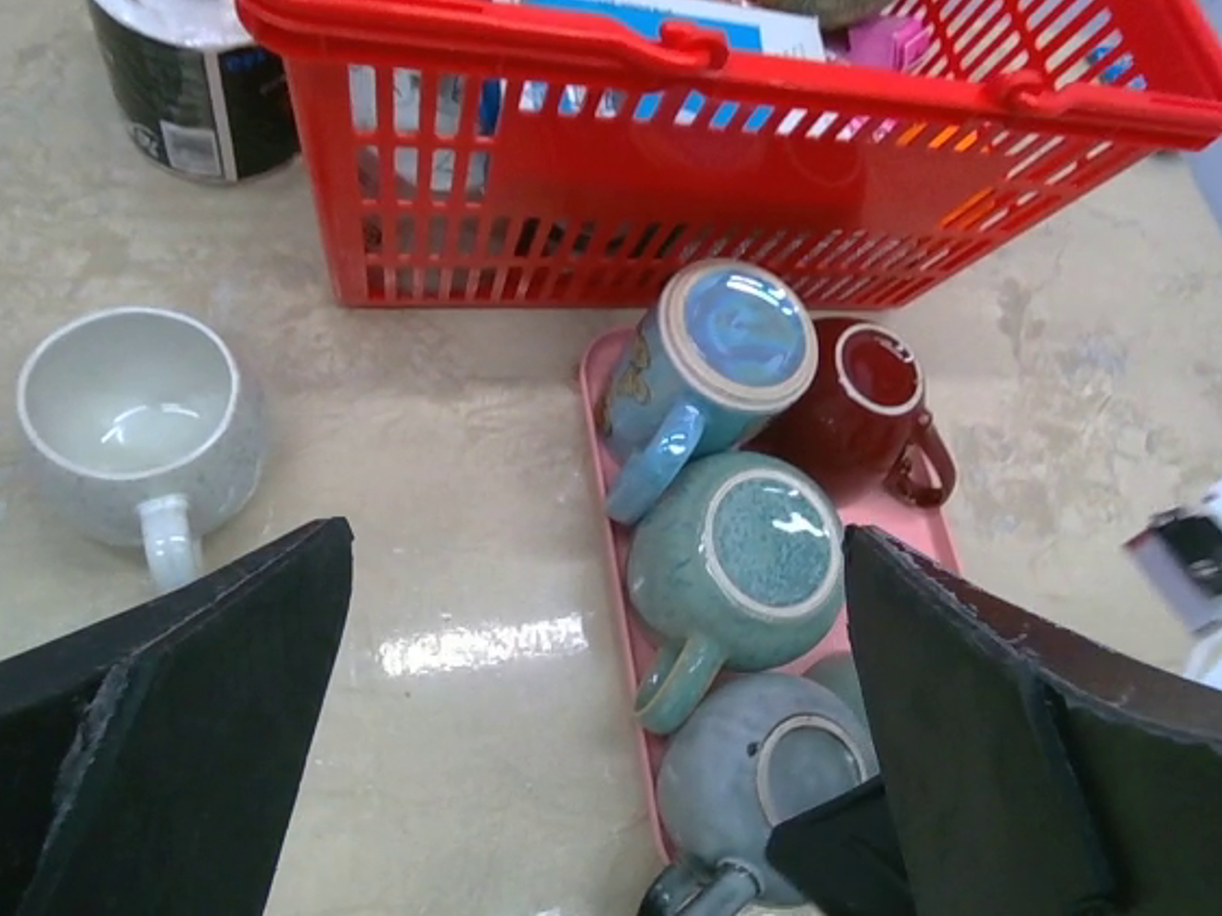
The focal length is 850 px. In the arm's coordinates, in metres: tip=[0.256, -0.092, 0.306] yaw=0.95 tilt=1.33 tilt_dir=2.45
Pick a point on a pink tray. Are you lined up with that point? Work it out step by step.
Pink tray: at (597, 443)
Going straight down, the gripper lands at: (435, 727)
Error right in the image ≈ 0.074 m
Error up in the image ≈ 0.153 m
Image right, in the arm's axes = (cos(yaw), sin(yaw)) = (cos(0.95), sin(0.95)) = (0.582, 0.813)
Image up, in the arm's axes = (-sin(yaw), cos(yaw)) = (-0.813, 0.582)
Move = error right × image right + error up × image up = 0.074 × (0.582, 0.813) + 0.153 × (-0.813, 0.582) = (-0.081, 0.149) m
New position = tip + move = (0.256, -0.092) + (-0.081, 0.149) = (0.175, 0.057) m
Distance to move = √((-0.081)² + 0.149²) = 0.170 m
Lined up (within 0.02 m)? 0.170 ≥ 0.02, so no
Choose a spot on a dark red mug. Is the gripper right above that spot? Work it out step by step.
Dark red mug: at (867, 396)
Going straight down, the gripper lands at: (435, 727)
Error right in the image ≈ 0.202 m
Error up in the image ≈ 0.166 m
Image right, in the arm's axes = (cos(yaw), sin(yaw)) = (cos(0.95), sin(0.95)) = (0.582, 0.813)
Image up, in the arm's axes = (-sin(yaw), cos(yaw)) = (-0.813, 0.582)
Move = error right × image right + error up × image up = 0.202 × (0.582, 0.813) + 0.166 × (-0.813, 0.582) = (-0.017, 0.261) m
New position = tip + move = (0.256, -0.092) + (-0.017, 0.261) = (0.239, 0.169) m
Distance to move = √((-0.017)² + 0.261²) = 0.262 m
Lined up (within 0.02 m)? 0.262 ≥ 0.02, so no
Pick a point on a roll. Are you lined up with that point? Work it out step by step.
Roll: at (189, 48)
Going straight down, the gripper lands at: (435, 727)
Error right in the image ≈ -0.154 m
Error up in the image ≈ 0.279 m
Image right, in the arm's axes = (cos(yaw), sin(yaw)) = (cos(0.95), sin(0.95)) = (0.582, 0.813)
Image up, in the arm's axes = (-sin(yaw), cos(yaw)) = (-0.813, 0.582)
Move = error right × image right + error up × image up = -0.154 × (0.582, 0.813) + 0.279 × (-0.813, 0.582) = (-0.316, 0.037) m
New position = tip + move = (0.256, -0.092) + (-0.316, 0.037) = (-0.060, -0.055) m
Distance to move = √((-0.316)² + 0.037²) = 0.318 m
Lined up (within 0.02 m)? 0.318 ≥ 0.02, so no
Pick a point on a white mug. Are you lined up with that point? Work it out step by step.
White mug: at (139, 417)
Going straight down, the gripper lands at: (435, 727)
Error right in the image ≈ -0.156 m
Error up in the image ≈ 0.133 m
Image right, in the arm's axes = (cos(yaw), sin(yaw)) = (cos(0.95), sin(0.95)) = (0.582, 0.813)
Image up, in the arm's axes = (-sin(yaw), cos(yaw)) = (-0.813, 0.582)
Move = error right × image right + error up × image up = -0.156 × (0.582, 0.813) + 0.133 × (-0.813, 0.582) = (-0.199, -0.049) m
New position = tip + move = (0.256, -0.092) + (-0.199, -0.049) = (0.057, -0.141) m
Distance to move = √((-0.199)² + (-0.049)²) = 0.205 m
Lined up (within 0.02 m)? 0.205 ≥ 0.02, so no
